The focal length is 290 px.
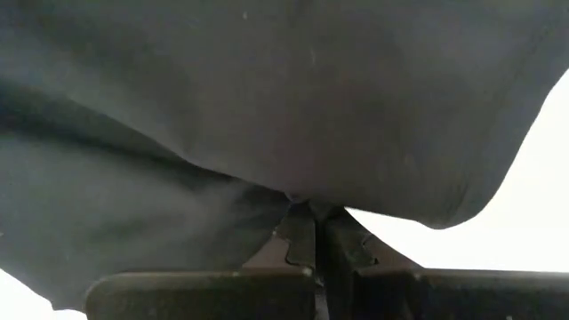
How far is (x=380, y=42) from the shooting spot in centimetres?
9.0

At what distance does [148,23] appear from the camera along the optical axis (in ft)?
0.33

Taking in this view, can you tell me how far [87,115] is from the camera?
4.38 inches

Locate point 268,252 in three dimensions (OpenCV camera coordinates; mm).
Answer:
(-4, 20, 64)

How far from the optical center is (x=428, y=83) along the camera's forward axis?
0.296ft

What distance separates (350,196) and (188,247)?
72 millimetres

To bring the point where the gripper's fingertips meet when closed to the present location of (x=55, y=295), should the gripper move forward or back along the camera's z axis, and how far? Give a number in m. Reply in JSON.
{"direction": "forward", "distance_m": 0.029}

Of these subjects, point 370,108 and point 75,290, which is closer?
point 370,108

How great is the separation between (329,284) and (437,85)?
69 mm

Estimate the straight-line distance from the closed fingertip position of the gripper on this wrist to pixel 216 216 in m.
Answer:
0.04

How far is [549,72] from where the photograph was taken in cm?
8.4

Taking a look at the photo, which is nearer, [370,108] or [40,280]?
[370,108]

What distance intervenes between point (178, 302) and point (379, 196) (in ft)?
0.25

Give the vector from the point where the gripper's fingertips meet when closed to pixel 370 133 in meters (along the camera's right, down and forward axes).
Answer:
(0.018, -0.028, -0.013)

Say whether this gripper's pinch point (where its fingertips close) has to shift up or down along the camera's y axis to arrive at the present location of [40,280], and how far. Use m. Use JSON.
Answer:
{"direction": "down", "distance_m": 0.038}

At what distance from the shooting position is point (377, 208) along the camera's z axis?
9.8 cm

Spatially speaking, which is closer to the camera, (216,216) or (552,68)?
(552,68)

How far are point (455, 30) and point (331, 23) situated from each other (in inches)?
1.47

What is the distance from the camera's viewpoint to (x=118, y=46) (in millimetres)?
102

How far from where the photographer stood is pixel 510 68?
0.09 m

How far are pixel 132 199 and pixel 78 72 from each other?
2.04 inches

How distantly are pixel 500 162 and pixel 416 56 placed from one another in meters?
0.04

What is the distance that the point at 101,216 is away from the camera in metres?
0.12

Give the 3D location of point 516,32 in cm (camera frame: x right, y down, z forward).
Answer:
(6.8, -3.8, 8.4)

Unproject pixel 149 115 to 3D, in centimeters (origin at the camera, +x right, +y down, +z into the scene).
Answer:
(-5.0, -1.7, 10.7)
